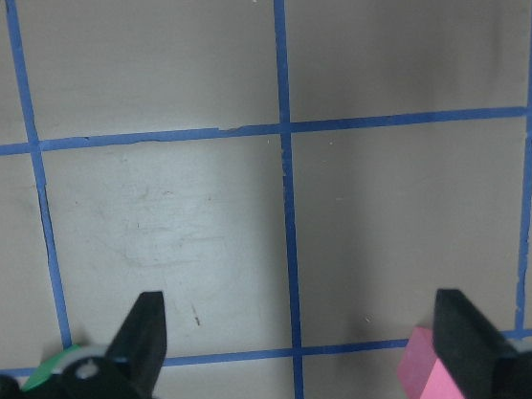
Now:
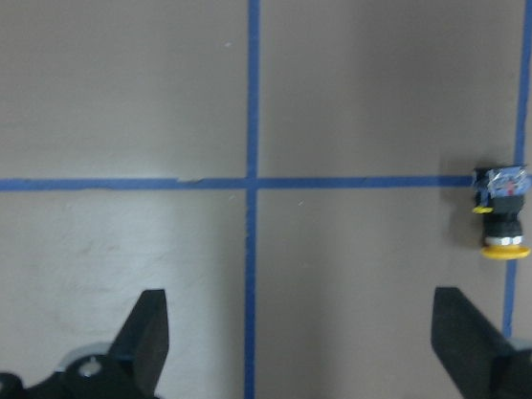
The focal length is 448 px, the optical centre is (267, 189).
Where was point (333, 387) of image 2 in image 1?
[366, 302]
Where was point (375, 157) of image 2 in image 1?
[398, 96]
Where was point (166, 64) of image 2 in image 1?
[201, 22]
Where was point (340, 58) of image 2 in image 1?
[362, 4]
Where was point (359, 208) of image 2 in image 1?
[384, 144]
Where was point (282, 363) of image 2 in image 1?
[321, 284]
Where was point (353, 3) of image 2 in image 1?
out of view
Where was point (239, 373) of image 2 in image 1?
[284, 294]
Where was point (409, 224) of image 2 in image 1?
[431, 156]
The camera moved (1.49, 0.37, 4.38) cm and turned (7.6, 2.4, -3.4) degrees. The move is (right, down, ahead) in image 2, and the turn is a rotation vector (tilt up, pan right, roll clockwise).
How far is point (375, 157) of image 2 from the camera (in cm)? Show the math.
Match in image 1: (398, 96)
Lens distortion: small
Corrected for the turn = (398, 96) rotated by (-7.6, -2.4, 3.4) degrees = (379, 164)
Disparity in y = 164 - 157 = 7 px, too small to triangulate
Depth ≈ 39.2 cm
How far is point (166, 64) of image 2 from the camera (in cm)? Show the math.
Match in image 1: (201, 22)
Lens distortion: small
Corrected for the turn = (201, 22) rotated by (-7.6, -2.4, 3.4) degrees = (193, 82)
Disparity in x = 193 - 166 = 27 px
Pixels from centre = 193 - 267 = -74 px
Depth = (focal length · move right - pixels from centre · move ahead) / disparity = (448 · 1.49 - (-74) · 4.38) / 27 = (667.52 - (-324.12)) / 27 = 991.64 / 27 = 36.7 cm
